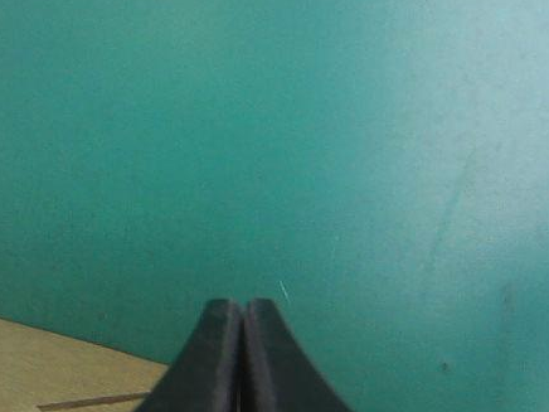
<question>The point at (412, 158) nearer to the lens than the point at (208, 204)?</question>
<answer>Yes</answer>
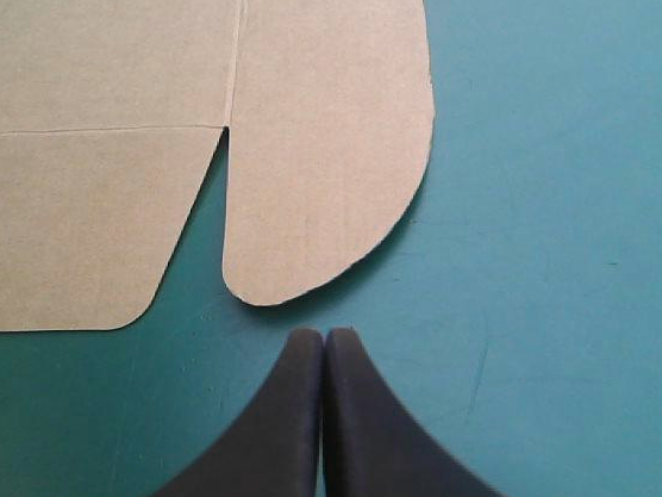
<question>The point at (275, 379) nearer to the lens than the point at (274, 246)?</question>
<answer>Yes</answer>
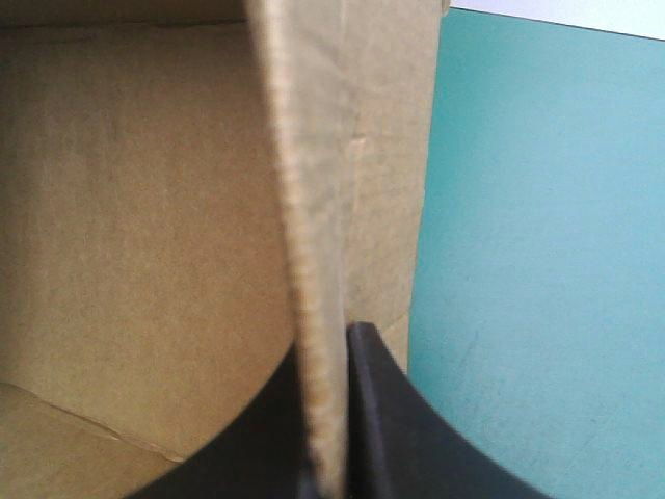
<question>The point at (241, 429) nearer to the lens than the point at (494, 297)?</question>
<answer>Yes</answer>
